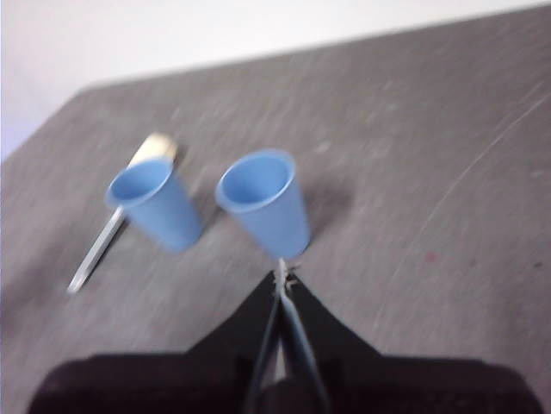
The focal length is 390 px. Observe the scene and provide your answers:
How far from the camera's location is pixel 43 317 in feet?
1.66

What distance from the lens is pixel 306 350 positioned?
84mm

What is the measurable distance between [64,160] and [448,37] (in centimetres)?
75.9

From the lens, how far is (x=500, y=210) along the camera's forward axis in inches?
15.68

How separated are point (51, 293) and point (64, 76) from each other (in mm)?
747

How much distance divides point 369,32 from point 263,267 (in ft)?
1.74

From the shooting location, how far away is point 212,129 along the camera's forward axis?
27.30 inches

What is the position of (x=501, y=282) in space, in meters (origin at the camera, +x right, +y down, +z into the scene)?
(0.197, 0.069, 0.351)

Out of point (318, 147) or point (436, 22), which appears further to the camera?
point (436, 22)

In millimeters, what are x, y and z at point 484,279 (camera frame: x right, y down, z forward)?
(185, 67, 358)

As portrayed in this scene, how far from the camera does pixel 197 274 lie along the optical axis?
1.554ft

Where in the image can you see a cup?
(264, 201)

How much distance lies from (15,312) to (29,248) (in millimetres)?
127

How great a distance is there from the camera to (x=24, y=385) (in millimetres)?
442

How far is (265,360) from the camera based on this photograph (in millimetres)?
95

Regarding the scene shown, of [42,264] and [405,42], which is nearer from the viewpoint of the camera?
[42,264]

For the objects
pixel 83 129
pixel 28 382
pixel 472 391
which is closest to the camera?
pixel 472 391

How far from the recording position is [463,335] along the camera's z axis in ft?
1.09
